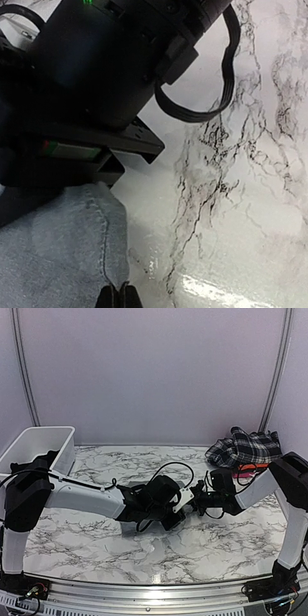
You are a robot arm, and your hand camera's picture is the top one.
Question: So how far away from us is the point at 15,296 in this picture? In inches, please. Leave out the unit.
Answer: 5.1

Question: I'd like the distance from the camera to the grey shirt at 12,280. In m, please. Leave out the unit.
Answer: 0.134

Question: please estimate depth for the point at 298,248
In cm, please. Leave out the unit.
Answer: 15.4

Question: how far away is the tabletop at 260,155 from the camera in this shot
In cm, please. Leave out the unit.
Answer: 18.0

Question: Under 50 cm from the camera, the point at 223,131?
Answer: yes

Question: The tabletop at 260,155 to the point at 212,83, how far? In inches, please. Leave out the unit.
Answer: 2.6

